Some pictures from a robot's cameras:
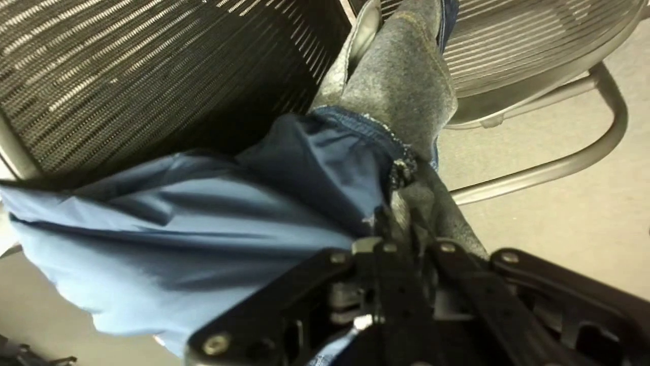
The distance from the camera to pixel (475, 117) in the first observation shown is 0.64 m.
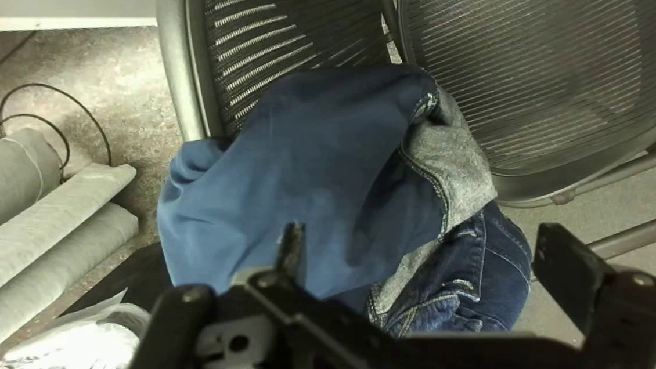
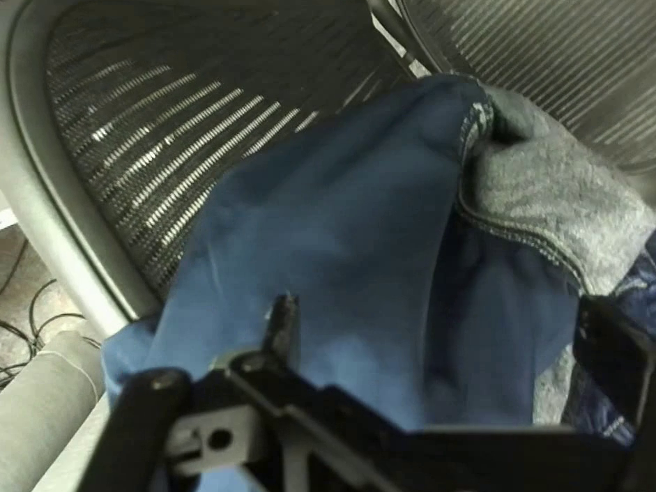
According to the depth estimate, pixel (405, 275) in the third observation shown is 0.21 m from the camera.
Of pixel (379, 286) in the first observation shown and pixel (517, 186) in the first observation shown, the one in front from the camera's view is pixel (379, 286) in the first observation shown.
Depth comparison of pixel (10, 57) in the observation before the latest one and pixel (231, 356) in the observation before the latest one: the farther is pixel (10, 57) in the observation before the latest one.
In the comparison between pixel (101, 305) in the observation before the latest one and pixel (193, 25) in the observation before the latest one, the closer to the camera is pixel (193, 25) in the observation before the latest one.
